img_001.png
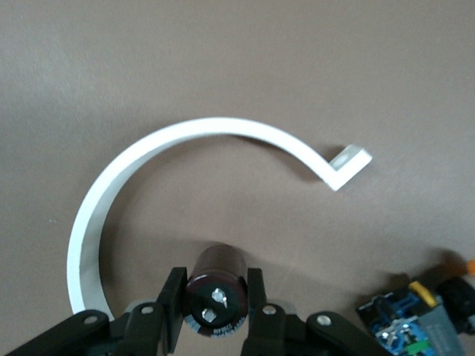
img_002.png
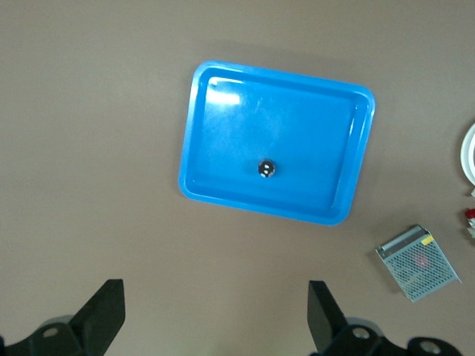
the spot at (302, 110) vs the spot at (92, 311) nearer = the spot at (92, 311)
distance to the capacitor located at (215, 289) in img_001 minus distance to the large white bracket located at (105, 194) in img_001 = -2.6 centimeters
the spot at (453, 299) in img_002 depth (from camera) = 64.9 centimeters
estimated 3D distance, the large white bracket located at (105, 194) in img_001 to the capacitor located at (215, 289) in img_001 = 7.4 centimeters
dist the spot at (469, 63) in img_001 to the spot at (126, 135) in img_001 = 19.9 centimeters
